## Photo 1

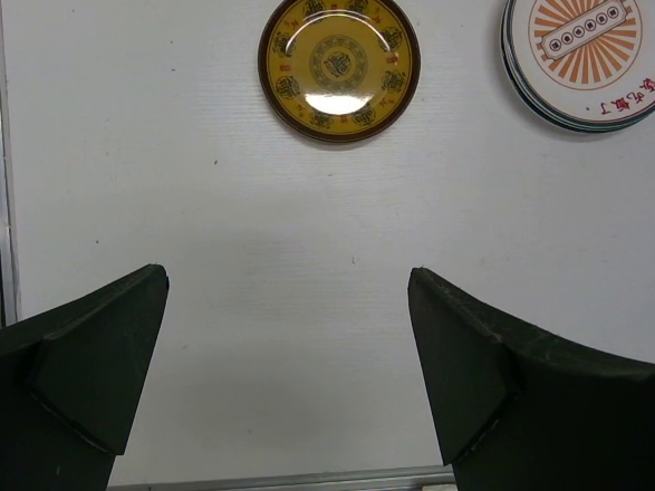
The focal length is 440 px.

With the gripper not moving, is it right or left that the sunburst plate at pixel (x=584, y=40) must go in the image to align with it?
left
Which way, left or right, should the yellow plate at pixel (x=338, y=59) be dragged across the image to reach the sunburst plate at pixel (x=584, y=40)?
right
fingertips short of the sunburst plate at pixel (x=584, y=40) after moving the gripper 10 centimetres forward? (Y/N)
Y
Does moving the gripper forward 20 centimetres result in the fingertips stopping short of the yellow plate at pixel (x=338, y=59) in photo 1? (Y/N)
Y
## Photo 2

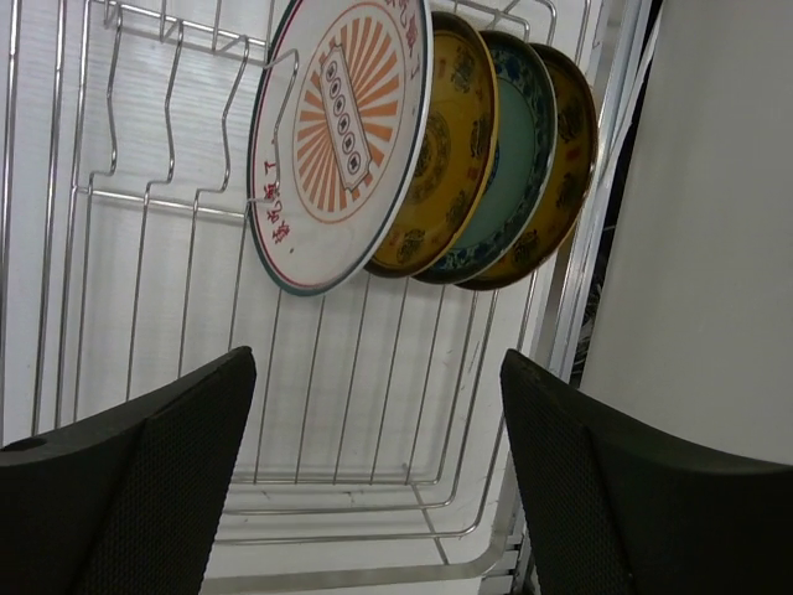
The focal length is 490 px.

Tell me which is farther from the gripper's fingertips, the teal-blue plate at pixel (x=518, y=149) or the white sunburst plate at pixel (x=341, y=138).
the teal-blue plate
